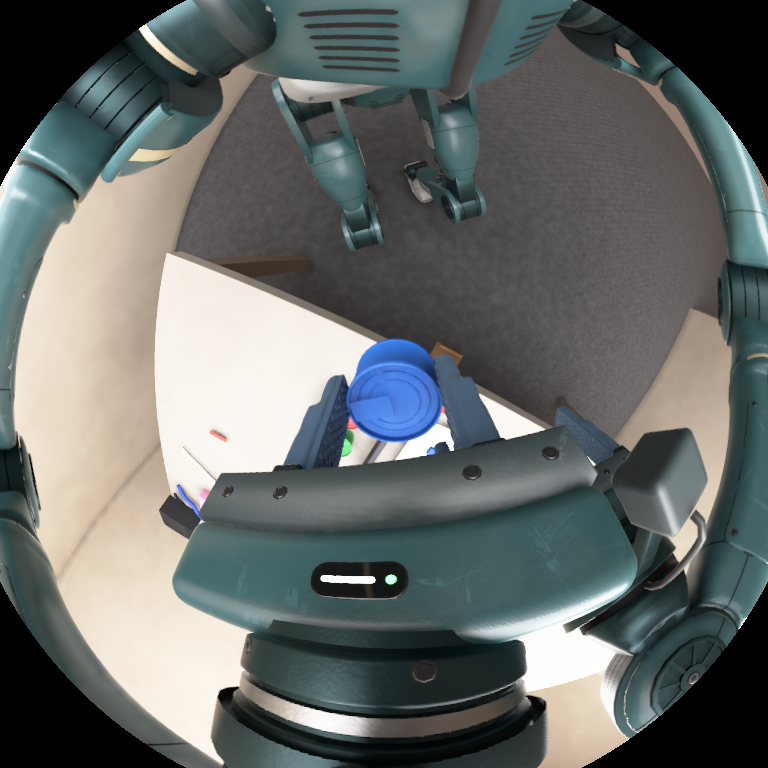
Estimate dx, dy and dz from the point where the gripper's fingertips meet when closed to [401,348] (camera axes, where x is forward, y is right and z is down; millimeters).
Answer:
(-5, 5, -18)

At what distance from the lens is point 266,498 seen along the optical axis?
6.2cm

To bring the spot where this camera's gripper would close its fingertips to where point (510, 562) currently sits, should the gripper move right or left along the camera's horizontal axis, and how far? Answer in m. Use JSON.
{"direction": "right", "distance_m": 0.018}

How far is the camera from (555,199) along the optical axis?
2.717 feet

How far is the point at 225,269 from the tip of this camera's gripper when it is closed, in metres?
0.459

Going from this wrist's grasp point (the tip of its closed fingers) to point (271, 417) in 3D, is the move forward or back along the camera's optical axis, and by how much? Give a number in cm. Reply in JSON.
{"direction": "forward", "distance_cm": 35.4}

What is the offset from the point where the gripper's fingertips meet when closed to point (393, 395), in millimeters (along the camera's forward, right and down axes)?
(-10, 1, 9)

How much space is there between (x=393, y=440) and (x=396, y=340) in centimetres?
6.1

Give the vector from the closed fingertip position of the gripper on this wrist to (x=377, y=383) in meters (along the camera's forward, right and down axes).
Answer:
(-0.013, -0.008, 0.002)

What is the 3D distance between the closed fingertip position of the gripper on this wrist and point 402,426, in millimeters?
29

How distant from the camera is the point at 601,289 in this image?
0.995 metres

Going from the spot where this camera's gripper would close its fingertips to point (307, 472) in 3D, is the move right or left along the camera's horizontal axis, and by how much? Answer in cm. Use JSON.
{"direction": "left", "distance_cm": 2.6}

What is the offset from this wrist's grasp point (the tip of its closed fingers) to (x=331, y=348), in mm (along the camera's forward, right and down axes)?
(283, -94, -58)

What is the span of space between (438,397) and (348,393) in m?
0.049

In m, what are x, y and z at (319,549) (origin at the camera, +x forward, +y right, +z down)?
(0.046, -0.014, 0.035)

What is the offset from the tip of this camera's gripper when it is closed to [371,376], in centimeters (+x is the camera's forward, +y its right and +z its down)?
(-1.5, -1.1, -0.1)

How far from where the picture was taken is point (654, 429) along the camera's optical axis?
109.4 cm

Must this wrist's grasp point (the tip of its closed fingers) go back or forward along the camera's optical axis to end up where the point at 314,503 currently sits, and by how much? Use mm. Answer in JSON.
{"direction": "back", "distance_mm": 94}

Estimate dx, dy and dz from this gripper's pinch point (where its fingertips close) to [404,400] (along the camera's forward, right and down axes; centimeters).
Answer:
(-0.8, 0.7, 1.2)
